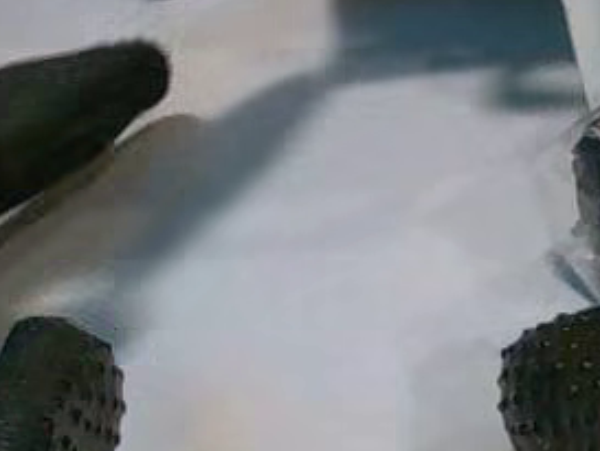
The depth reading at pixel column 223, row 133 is 0.190 m.
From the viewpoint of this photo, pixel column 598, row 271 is 0.120 m away.
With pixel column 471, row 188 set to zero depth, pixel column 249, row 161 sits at 0.024 m.
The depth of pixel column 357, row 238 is 0.152 m.
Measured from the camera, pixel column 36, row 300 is 0.160 m away.
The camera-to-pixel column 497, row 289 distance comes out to 0.135 m.
